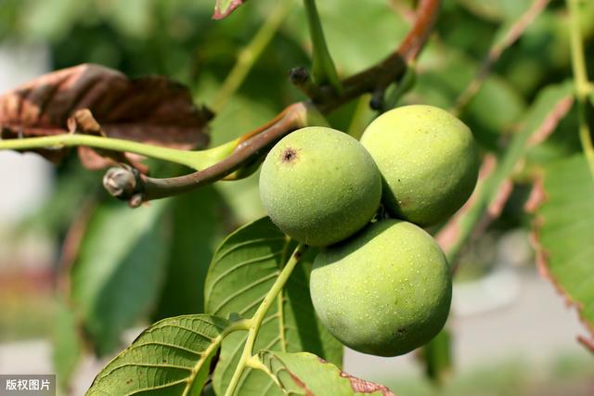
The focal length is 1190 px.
the green walnut at 383,289 width across - 44 millimeters
estimated depth of the green walnut at 383,289 - 372 millimeters
d(the green leaf at 508,164, the green walnut at 383,289) - 150 millimeters
